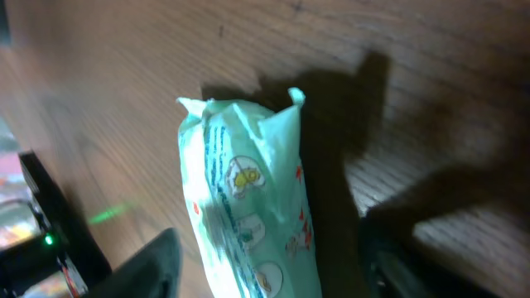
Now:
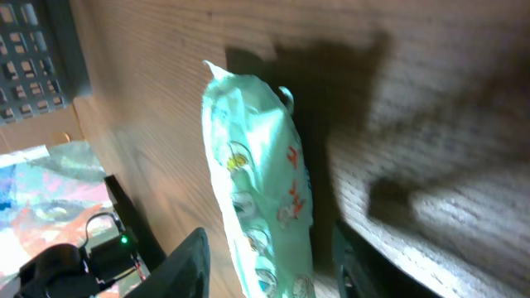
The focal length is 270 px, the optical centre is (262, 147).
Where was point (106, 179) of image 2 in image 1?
[22, 156]
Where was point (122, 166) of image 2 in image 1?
[50, 144]
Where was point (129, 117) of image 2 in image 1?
[78, 92]
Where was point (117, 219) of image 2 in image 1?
[37, 211]
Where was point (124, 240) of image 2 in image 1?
[49, 241]
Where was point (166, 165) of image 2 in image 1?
[134, 169]
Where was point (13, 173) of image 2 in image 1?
out of view
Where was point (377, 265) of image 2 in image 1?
on the gripper
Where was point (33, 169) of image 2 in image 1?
out of view
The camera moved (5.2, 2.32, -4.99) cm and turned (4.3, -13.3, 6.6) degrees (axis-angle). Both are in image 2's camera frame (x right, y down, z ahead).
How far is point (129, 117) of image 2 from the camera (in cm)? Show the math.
Match in image 1: (78, 92)
Lens distortion: small
With the camera's turn undone = (78, 92) rotated by (-4.3, 13.3, -6.6) degrees = (156, 133)
Shift in x = 156 - 129 = 27 px
Pixels from centre = 156 - 262 = -106 px
Depth = (focal length * move right - pixels from centre * move ahead) / shift = (270 * 5.2 - (-106) * (-4.99)) / 27 = (1404 - 528.94) / 27 = 875.06 / 27 = 32.4 cm
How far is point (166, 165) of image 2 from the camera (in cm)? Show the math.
Match in image 1: (134, 169)
Lens distortion: small
With the camera's turn undone = (134, 169) rotated by (-4.3, 13.3, -6.6) degrees = (207, 197)
Shift in x = 207 - 166 = 41 px
Pixels from centre = 207 - 262 = -55 px
Depth = (focal length * move right - pixels from centre * move ahead) / shift = (270 * 5.2 - (-55) * (-4.99)) / 41 = (1404 - 274.45) / 41 = 1129.55 / 41 = 27.5 cm
